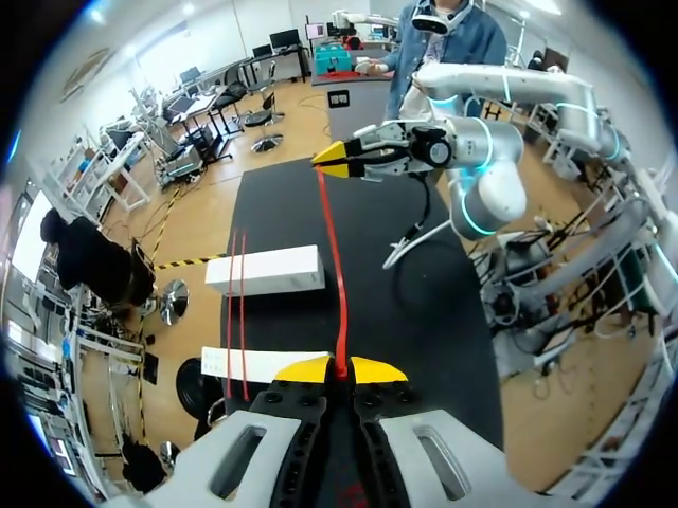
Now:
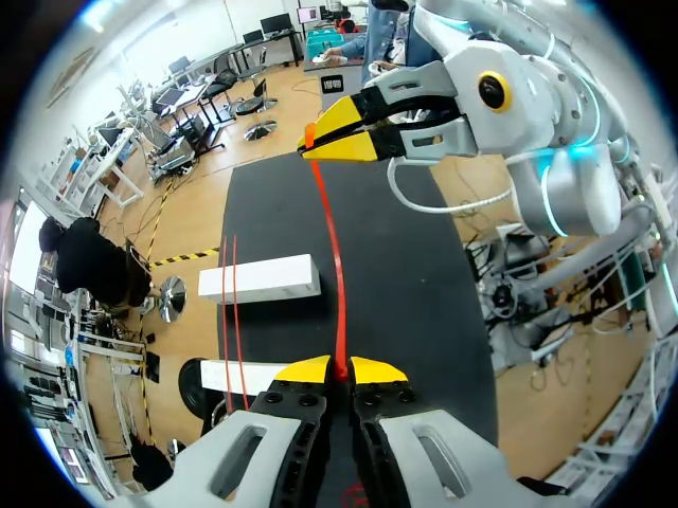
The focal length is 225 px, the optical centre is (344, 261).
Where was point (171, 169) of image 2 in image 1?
[179, 176]
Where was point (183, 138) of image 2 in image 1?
[192, 146]
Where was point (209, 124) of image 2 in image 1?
[217, 135]
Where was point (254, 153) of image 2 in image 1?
[263, 162]
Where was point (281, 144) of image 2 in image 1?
[288, 155]
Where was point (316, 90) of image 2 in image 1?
[322, 106]
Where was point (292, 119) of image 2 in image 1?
[299, 133]
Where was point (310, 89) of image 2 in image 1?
[317, 104]
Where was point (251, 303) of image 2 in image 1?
[257, 295]
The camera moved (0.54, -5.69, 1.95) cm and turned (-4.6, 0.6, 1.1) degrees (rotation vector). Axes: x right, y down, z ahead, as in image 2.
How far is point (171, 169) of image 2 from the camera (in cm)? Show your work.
In image 1: (179, 176)
Lens distortion: too large to triangulate
Depth ≈ 188.9 cm
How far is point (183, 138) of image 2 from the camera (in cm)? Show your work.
In image 1: (192, 146)
Lens distortion: too large to triangulate
Depth ≈ 171.0 cm
